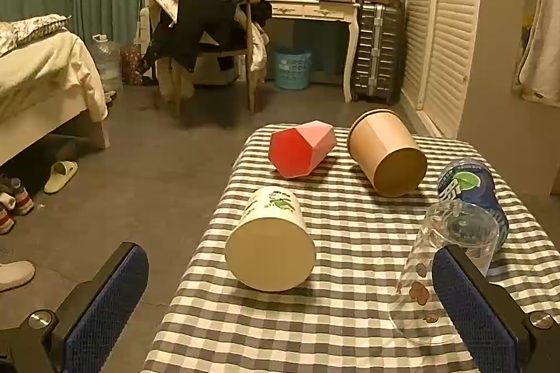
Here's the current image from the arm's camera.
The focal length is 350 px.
Q1. real length of the brown paper cup at (382, 145)?
A1. 11.8 centimetres.

Q2. The brown paper cup at (382, 145) is how far from the camera?
A2. 40.0 centimetres.

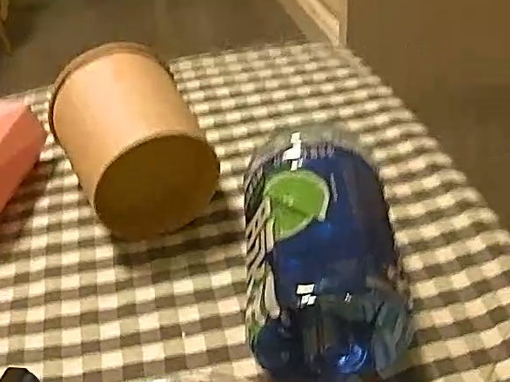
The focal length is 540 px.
Q3. The brown paper cup at (145, 164) is how far from the camera?
A3. 27.4 centimetres.

